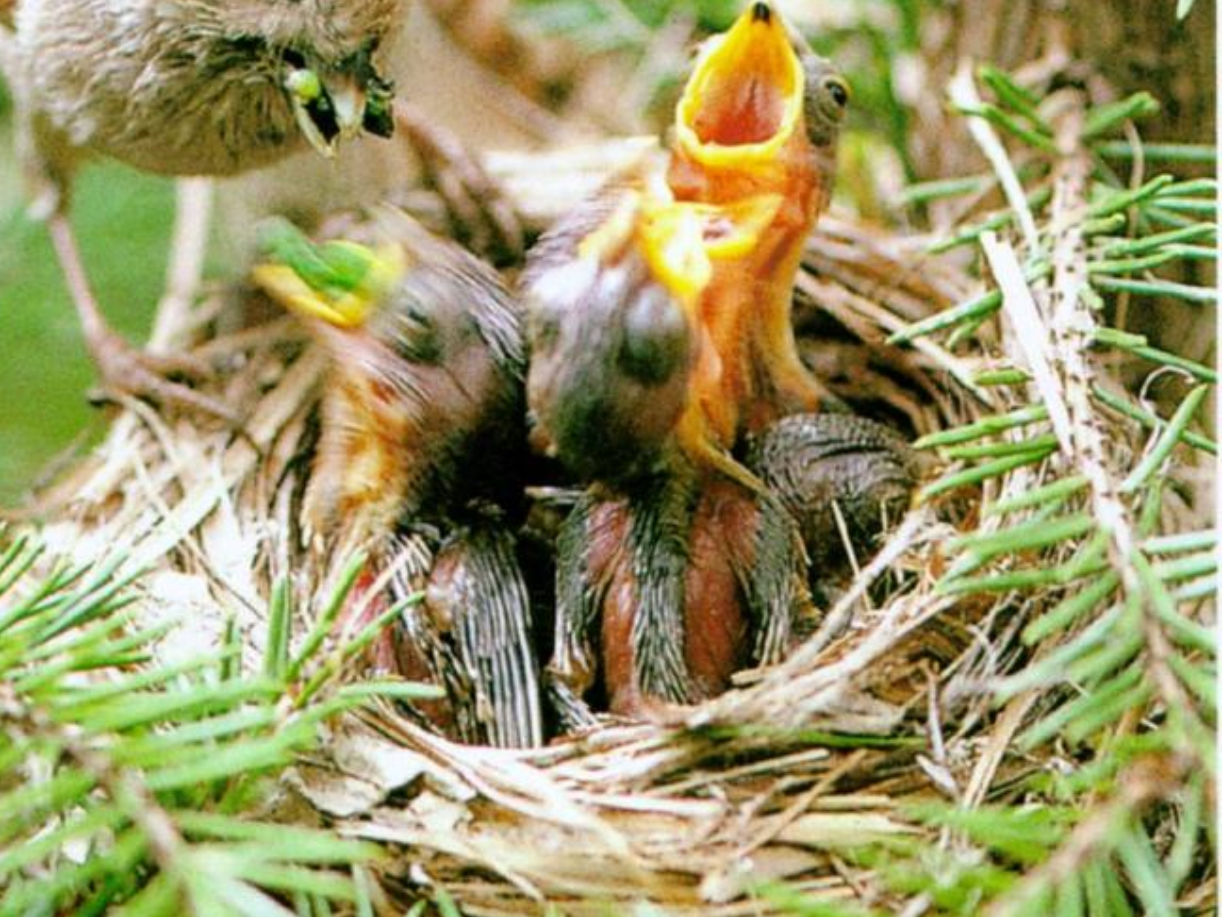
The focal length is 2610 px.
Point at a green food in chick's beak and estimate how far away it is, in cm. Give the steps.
Position in the image: (325, 274)
Opposite edges: (259, 251), (393, 287)
Size in pixels = √((393 − 259)² + (287 − 251)²) = 139 px
Actual size ≈ 1.0 cm
Depth = focal length × actual size ÷ size in pixels = 2610 × 1.0 ÷ 139 = 18.8 cm
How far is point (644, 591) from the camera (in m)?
0.178
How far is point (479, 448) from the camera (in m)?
0.190
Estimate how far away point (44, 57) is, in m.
0.215
